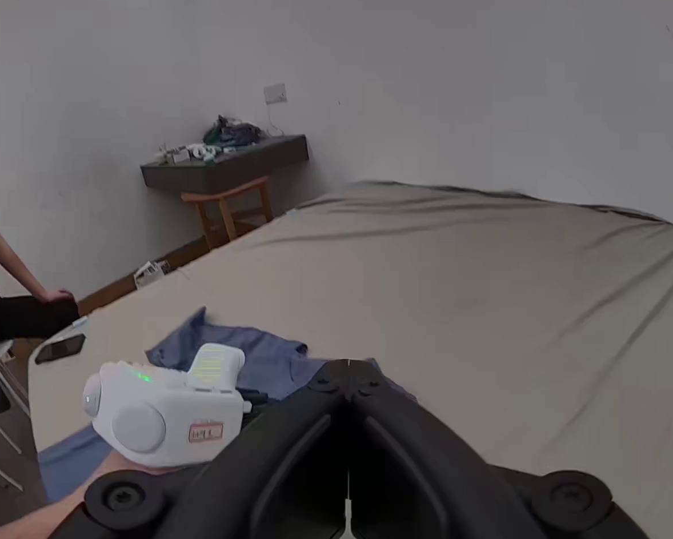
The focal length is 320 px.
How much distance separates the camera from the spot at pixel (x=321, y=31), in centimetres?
121.6 cm.
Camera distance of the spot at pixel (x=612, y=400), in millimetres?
349 mm.
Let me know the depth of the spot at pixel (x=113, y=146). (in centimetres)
163.2 cm.
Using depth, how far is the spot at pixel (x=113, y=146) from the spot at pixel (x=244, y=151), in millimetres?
1030 mm.
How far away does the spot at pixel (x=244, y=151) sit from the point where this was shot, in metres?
1.387 m.
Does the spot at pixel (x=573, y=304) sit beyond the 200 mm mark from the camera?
Yes.
